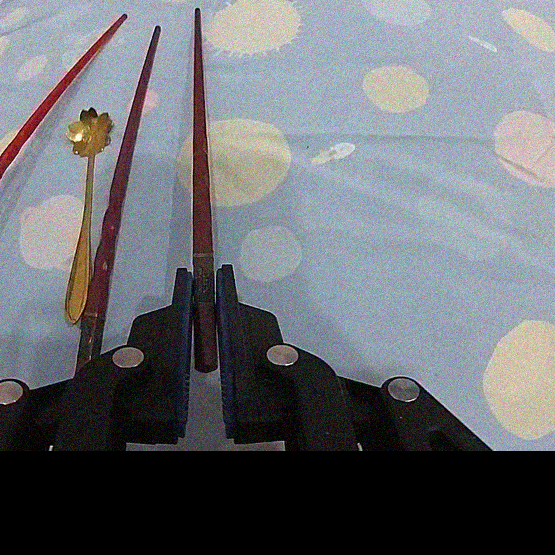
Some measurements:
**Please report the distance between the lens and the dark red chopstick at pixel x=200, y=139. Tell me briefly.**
The distance between the lens and the dark red chopstick at pixel x=200, y=139 is 6.6 inches.

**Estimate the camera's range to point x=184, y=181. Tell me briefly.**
From where the picture was taken, point x=184, y=181 is about 6.9 inches away.

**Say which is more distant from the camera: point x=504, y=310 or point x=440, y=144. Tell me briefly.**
Comparing how far point x=504, y=310 and point x=440, y=144 are from the camera, the farther is point x=440, y=144.

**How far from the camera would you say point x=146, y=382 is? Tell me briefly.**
The distance between the lens and point x=146, y=382 is 2.8 inches.

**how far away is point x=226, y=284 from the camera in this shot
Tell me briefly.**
The range from the camera to point x=226, y=284 is 4.3 inches.

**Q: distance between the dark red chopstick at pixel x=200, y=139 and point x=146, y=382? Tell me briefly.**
The estimated distance from point x=146, y=382 to the dark red chopstick at pixel x=200, y=139 is 4.7 inches.

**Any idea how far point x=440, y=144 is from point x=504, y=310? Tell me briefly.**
A string stretched from point x=440, y=144 to point x=504, y=310 would measure 3.2 inches.

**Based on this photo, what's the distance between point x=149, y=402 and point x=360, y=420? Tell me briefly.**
Point x=149, y=402 and point x=360, y=420 are 1.6 inches apart.

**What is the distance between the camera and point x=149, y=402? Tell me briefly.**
From the lens, point x=149, y=402 is about 2.7 inches away.

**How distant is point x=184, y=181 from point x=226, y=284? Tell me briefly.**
Going straight from point x=226, y=284 to point x=184, y=181 covers 3.2 inches.

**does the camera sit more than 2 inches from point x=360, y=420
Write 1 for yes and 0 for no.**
1

